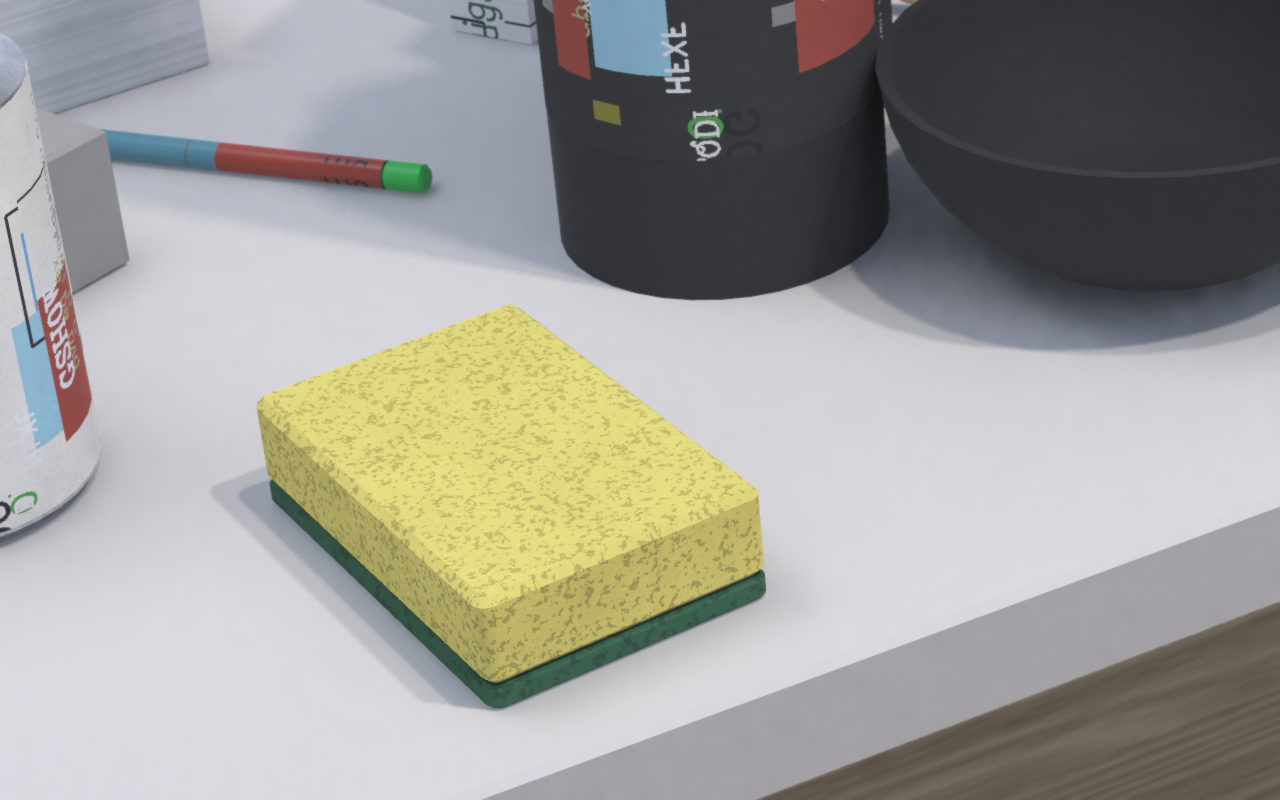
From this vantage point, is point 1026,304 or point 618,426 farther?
point 1026,304

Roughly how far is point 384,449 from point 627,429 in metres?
0.055

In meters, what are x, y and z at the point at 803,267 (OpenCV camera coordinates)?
(0.042, -0.034, 0.863)

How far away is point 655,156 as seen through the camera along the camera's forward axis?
845mm

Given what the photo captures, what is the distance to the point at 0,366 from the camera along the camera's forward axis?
0.770 m

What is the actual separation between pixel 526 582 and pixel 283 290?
8.01 inches

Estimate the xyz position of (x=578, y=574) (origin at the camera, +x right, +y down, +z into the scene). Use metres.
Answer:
(-0.013, 0.037, 0.714)

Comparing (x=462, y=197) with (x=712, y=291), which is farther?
(x=462, y=197)

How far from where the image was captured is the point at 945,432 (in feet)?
2.620

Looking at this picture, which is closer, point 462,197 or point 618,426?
point 618,426

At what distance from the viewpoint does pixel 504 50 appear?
100.4cm

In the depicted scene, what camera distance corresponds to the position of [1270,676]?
1.732 metres

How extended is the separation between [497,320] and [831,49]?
0.112 m

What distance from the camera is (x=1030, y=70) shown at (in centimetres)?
90.5

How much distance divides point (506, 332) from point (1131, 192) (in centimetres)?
15.1

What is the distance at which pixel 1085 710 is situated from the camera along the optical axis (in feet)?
5.647

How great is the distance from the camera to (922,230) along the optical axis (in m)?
0.885
